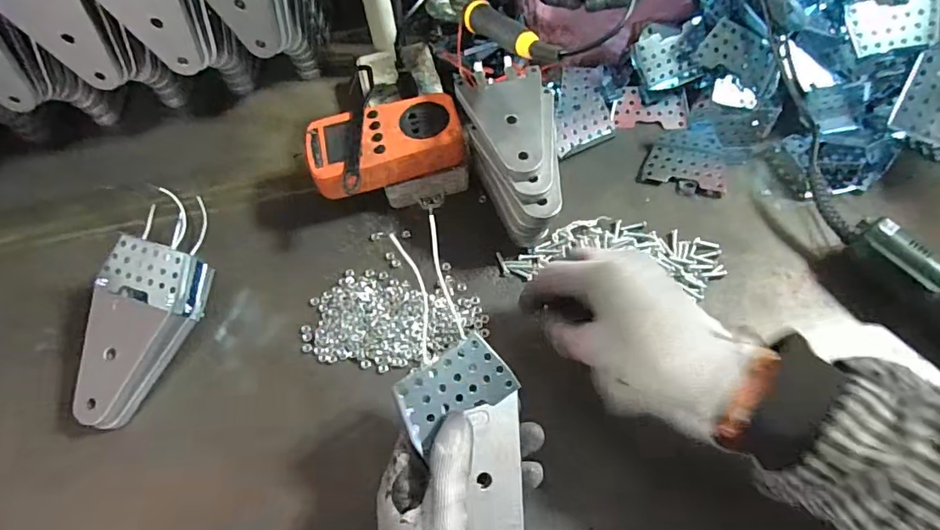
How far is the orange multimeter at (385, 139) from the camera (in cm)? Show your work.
Opposite edges: (305, 162), (461, 124)
Real span ≈ 13.3 cm
Span in the image = sqrt((461 - 305)^2 + (162 - 124)^2) = 161 px
Focal length ≈ 510 px
Distance from the camera = focal length * real span / span in the image = 510 * 13.3 / 161 = 42.1 cm
